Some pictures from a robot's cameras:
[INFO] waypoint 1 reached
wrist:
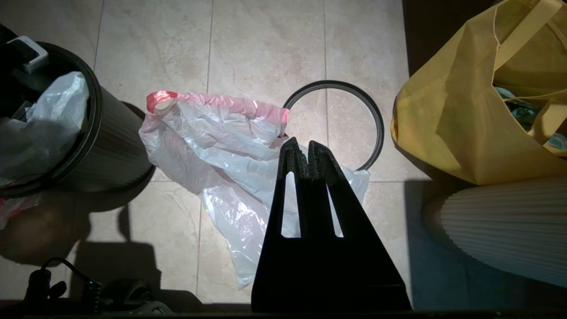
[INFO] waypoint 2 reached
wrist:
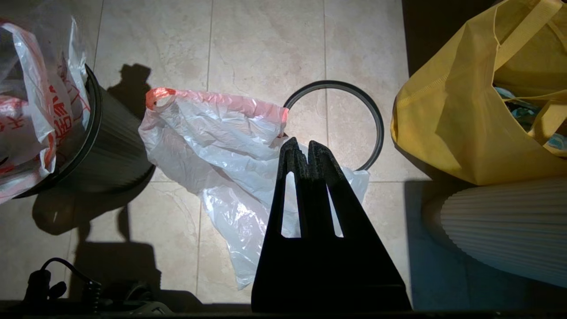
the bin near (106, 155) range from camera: 51 cm
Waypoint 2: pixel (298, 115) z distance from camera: 73 cm
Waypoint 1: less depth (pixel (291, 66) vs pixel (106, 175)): pixel (106, 175)
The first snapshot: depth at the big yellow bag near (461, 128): 57 cm
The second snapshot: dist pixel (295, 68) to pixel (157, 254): 57 cm
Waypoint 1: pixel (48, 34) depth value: 76 cm
